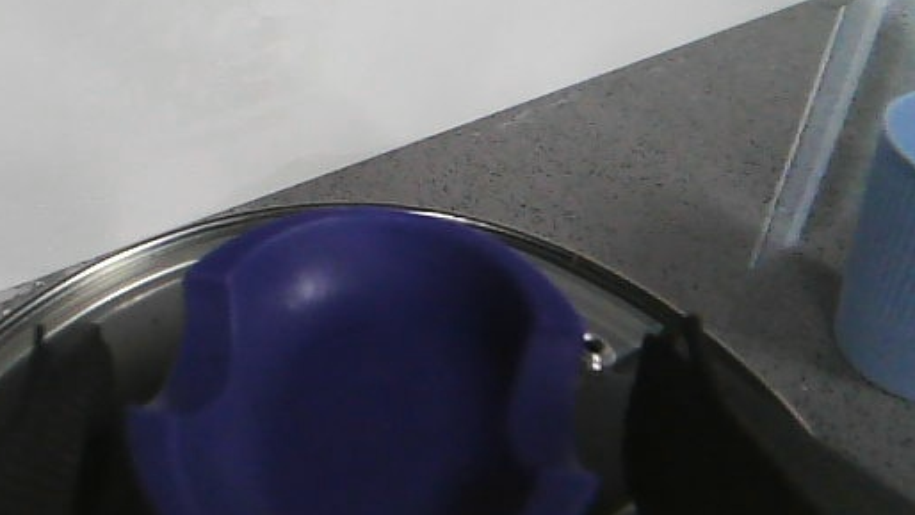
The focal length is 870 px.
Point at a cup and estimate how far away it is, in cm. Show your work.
Position in the image: (892, 305)
Edge pixels: (890, 106), (890, 389)
Size in the image = 389 - 106 = 283 px
Real size ≈ 11.2 cm
Distance from the camera = focal length × real size / size in the image = 870 × 11.2 / 283 = 34.4 cm
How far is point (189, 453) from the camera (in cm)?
10.3
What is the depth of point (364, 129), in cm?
46.1
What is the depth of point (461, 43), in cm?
46.8
